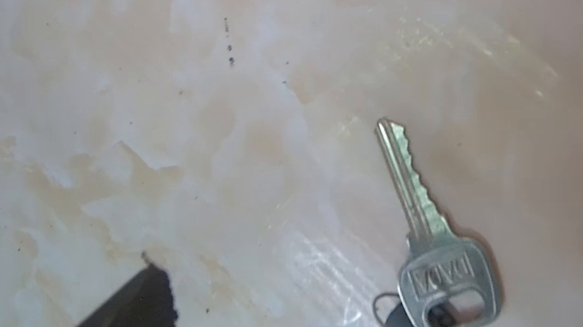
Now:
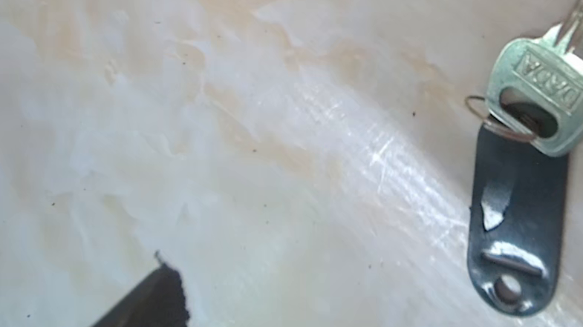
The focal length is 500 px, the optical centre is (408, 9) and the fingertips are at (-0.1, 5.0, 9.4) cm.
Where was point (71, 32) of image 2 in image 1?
out of view
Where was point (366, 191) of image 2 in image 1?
out of view
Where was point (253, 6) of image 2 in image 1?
[82, 201]
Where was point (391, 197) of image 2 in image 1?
out of view
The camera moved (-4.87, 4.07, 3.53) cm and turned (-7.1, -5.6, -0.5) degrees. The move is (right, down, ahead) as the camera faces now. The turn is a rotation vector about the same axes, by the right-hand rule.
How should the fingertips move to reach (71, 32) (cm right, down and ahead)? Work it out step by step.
Same point in image 1: out of view, so can't triangulate
Estimated depth ≈ 19.9 cm
Right of the camera = (x - centre x) * depth / focal length = (71 - 408) * 19.9 / 500 = -13.4 cm
Down from the camera = (y - centre y) * depth / focal length = (32 - 9) * 19.9 / 500 = 0.9 cm
From the fingertips = (right, down, depth) - fingertips = (-13.4, 0.9, 19.9) - (-0.1, 5.0, 9.4) = (-13.3, -4.1, 10.5) cm
Between the fingers? no
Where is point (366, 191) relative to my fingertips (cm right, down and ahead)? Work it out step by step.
Same point in image 1: out of view, so can't triangulate
Estimated depth ≈ 14.2 cm
Right of the camera ≈ -1.2 cm
Down from the camera ≈ 4.9 cm
From the fingertips = (right, down, depth) - fingertips = (-1.2, 4.9, 14.2) - (-0.1, 5.0, 9.4) = (-1.1, -0.1, 4.8) cm
Between the fingers? no
